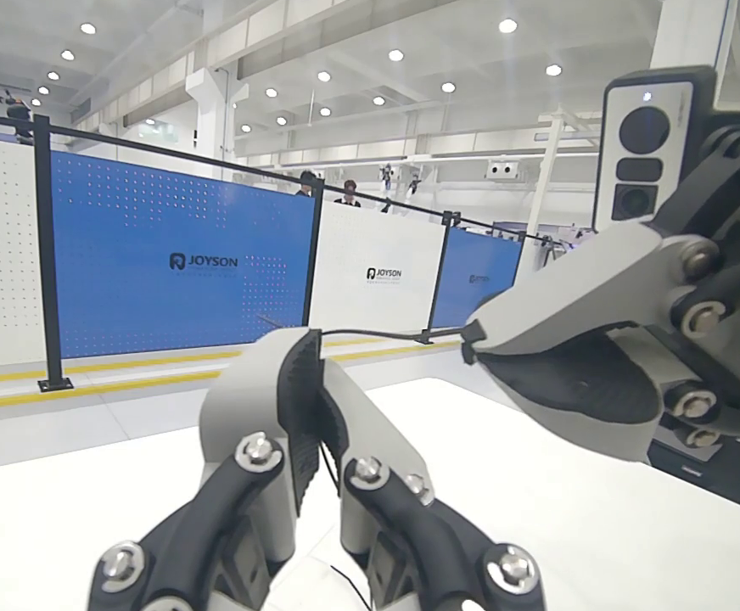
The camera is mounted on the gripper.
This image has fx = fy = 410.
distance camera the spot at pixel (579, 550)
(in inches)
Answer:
Close to 15.1 in.
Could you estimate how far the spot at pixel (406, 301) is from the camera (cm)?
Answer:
About 334.6 cm.
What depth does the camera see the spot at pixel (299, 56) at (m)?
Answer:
That's 5.785 m.
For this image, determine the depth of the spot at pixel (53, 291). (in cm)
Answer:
Looks like 151.2 cm.
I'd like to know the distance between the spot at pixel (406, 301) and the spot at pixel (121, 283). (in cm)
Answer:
About 214.9 cm apart.
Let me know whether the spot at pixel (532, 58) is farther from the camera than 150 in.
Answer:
Yes.
